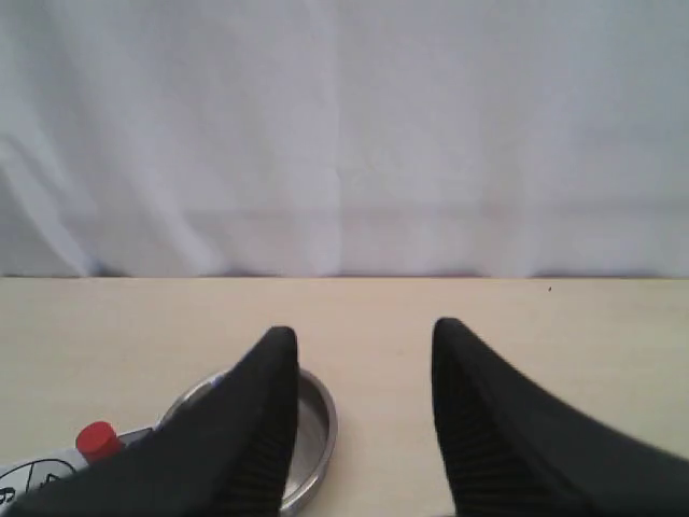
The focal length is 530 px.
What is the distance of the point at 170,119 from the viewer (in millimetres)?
632

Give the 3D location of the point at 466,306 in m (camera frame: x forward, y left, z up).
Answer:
(0.672, -0.156, -0.087)

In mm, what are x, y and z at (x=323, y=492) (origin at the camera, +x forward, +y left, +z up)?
(495, 18, -236)

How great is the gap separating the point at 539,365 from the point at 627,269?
7.89 inches

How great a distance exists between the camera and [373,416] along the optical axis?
55.6 cm

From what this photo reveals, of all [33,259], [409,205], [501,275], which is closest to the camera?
[409,205]

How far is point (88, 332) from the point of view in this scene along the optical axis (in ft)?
2.365

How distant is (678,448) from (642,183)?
27.9 centimetres

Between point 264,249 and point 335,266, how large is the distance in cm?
10.2

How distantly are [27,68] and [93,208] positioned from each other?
0.196 meters

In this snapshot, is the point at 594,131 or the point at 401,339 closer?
the point at 594,131

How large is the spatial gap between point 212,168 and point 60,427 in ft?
1.118

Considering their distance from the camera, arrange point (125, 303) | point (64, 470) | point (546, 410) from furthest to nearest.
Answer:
point (125, 303) → point (64, 470) → point (546, 410)

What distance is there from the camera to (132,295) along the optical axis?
0.773m

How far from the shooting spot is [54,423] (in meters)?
0.601

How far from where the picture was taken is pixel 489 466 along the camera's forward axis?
8.0 centimetres

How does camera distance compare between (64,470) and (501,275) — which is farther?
(501,275)

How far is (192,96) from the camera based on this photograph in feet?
1.998

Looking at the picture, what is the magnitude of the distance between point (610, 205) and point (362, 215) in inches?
11.54

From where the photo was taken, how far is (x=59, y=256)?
800 millimetres

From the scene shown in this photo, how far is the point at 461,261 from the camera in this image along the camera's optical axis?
0.706 m

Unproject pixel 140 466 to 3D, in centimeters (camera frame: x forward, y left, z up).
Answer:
(6.4, 2.4, -2.7)

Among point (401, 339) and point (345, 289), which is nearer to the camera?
point (401, 339)
